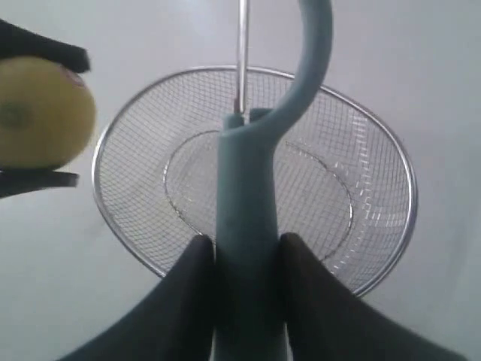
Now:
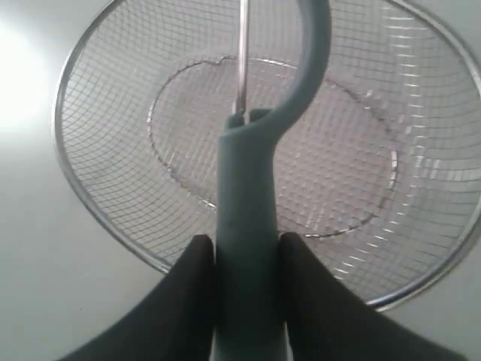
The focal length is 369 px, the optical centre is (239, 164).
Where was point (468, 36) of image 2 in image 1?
[404, 131]
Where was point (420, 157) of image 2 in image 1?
[368, 211]
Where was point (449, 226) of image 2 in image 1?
[385, 257]
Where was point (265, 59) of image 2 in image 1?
hidden
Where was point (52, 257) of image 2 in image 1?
[67, 281]
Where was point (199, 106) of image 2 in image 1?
[207, 163]
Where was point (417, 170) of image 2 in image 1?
[365, 220]
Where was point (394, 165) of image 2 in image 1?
[350, 217]
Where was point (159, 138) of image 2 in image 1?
[171, 186]
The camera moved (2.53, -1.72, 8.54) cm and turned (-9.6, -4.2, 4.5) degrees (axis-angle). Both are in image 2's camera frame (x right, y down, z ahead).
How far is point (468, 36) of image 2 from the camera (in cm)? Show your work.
In image 1: (404, 131)
Lens distortion: small
Corrected for the turn = (404, 131) rotated by (9.6, 4.2, -4.5) degrees = (438, 50)
Parallax in x = 438 - 468 = -30 px
Pixels from centre = 438 - 239 = 199 px
Depth = (focal length · move right - pixels from centre · move ahead) / parallax = (369 · 2.53 - 199 · 8.54) / (-30) = (933.57 - 1699.46) / (-30) = -765.89 / (-30) = 25.5 cm
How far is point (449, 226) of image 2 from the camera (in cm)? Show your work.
In image 1: (385, 257)
Lens distortion: small
Corrected for the turn = (385, 257) rotated by (9.6, 4.2, -4.5) degrees = (418, 183)
Parallax in y = 183 - 226 = -43 px
Pixels from centre = 183 - 164 = 19 px
Depth = (focal length · move down - pixels from centre · move ahead) / parallax = (369 · (-1.72) - 19 · 8.54) / (-43) = (-634.68 - 162.26) / (-43) = -796.94 / (-43) = 18.5 cm
